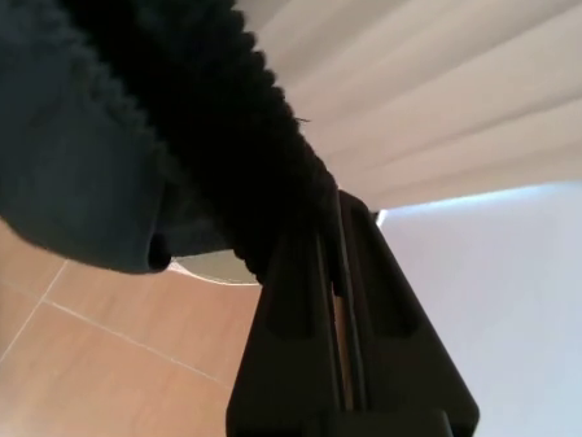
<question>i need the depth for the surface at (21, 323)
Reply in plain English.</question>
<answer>The estimated depth of the surface at (21, 323) from the camera is 105.5 centimetres.</answer>
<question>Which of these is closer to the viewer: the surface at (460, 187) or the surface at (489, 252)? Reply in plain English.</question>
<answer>Comparing the surface at (460, 187) with the surface at (489, 252), the nearer to the camera is the surface at (489, 252).</answer>
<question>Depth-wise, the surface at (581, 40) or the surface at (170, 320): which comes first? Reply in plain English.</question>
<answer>Comparing the surface at (581, 40) and the surface at (170, 320), the smaller distance from the camera belongs to the surface at (581, 40).</answer>
